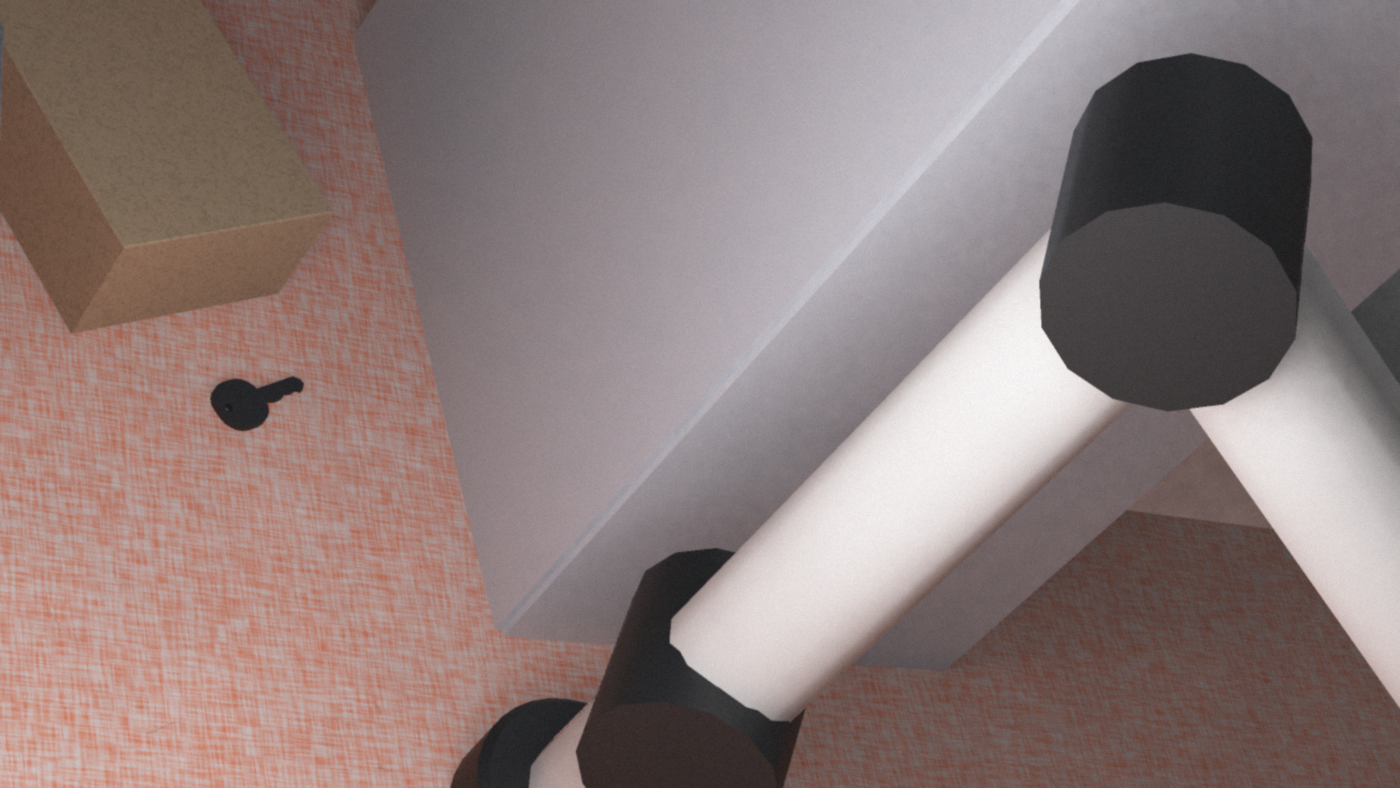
the key near (249, 401) camera depth ... 1200 mm
lens-to-surface at (1361, 249) distance ... 1112 mm
camera proximity the surface at (1206, 168) vs the surface at (843, 235) ... the surface at (1206, 168)
the surface at (295, 202) distance from viewpoint ... 1204 mm
